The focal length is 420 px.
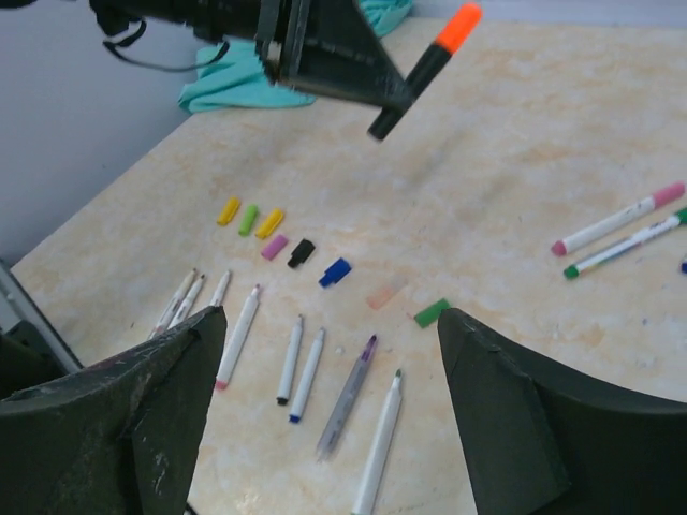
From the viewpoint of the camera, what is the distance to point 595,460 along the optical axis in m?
0.060

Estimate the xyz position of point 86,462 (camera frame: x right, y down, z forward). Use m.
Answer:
(-0.042, 0.033, 0.068)

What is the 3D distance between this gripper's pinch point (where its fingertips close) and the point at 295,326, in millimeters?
243

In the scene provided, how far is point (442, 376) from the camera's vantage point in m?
0.325

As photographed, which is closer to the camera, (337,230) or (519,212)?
(519,212)

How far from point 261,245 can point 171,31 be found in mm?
492

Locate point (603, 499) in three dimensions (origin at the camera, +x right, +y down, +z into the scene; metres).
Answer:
(0.039, 0.036, 0.063)

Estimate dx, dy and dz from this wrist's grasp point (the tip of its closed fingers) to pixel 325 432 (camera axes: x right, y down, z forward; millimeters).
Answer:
(-9, 110, 168)

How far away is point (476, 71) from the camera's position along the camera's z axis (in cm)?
55.7

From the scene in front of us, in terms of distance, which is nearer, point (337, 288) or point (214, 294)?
point (337, 288)

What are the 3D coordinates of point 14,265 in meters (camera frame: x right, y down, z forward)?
(-0.519, 0.007, 0.655)

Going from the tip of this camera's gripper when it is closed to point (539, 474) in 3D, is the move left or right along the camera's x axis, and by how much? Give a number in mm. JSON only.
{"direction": "right", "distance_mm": 40}

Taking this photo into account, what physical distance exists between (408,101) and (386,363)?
201 millimetres

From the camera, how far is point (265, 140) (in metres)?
0.603

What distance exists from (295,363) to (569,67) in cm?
47.4

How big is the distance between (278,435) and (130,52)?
66.1 cm

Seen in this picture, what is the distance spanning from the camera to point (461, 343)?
4.79 inches

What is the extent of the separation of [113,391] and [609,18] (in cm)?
69.9

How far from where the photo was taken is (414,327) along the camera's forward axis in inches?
14.07

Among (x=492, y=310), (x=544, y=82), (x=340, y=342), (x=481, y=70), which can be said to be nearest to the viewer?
(x=492, y=310)

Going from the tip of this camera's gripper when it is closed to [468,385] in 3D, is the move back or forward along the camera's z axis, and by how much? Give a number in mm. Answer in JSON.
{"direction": "back", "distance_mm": 33}

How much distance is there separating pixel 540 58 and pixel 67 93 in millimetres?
681

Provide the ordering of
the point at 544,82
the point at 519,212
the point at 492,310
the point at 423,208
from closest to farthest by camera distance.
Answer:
the point at 492,310
the point at 519,212
the point at 423,208
the point at 544,82

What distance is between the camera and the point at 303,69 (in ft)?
0.841

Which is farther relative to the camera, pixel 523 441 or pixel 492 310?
pixel 492 310

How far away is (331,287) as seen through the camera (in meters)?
0.410

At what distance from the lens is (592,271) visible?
34.0 cm
